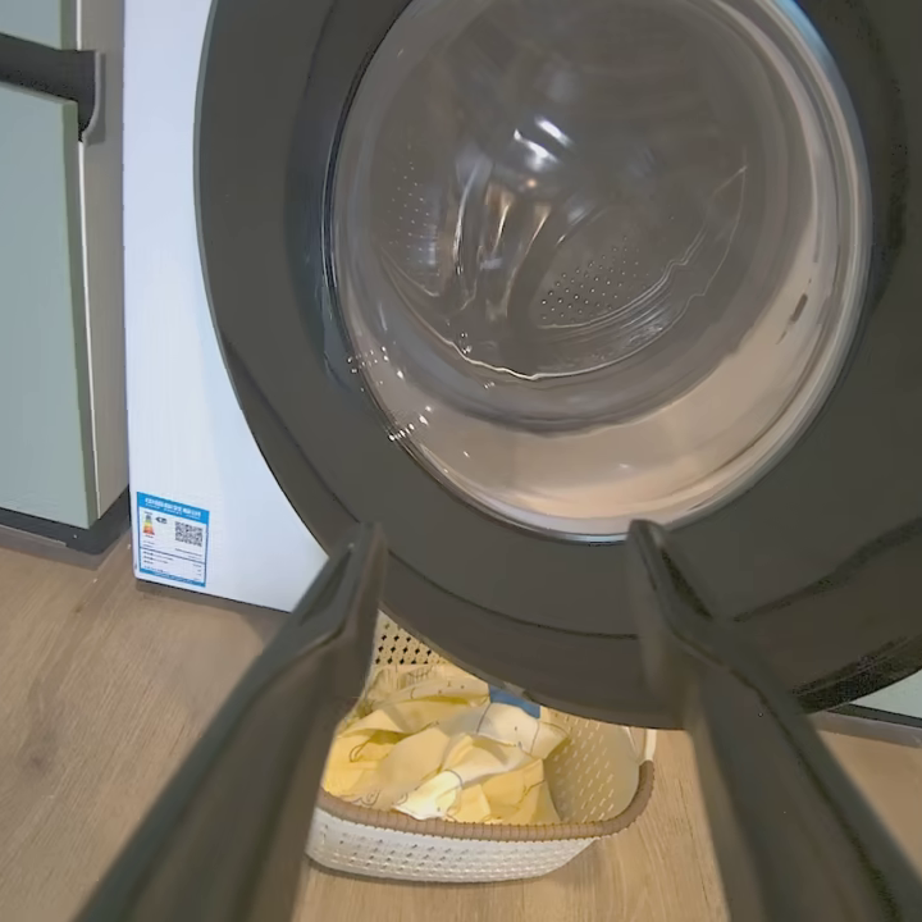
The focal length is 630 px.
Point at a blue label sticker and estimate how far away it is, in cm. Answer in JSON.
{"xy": [172, 539], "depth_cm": 60.3}
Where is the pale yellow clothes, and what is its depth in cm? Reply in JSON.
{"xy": [446, 770], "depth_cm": 43.3}
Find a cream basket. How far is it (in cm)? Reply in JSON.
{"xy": [469, 845], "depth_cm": 44.0}
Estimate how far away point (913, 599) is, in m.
0.247
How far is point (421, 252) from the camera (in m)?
0.452
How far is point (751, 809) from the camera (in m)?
0.060
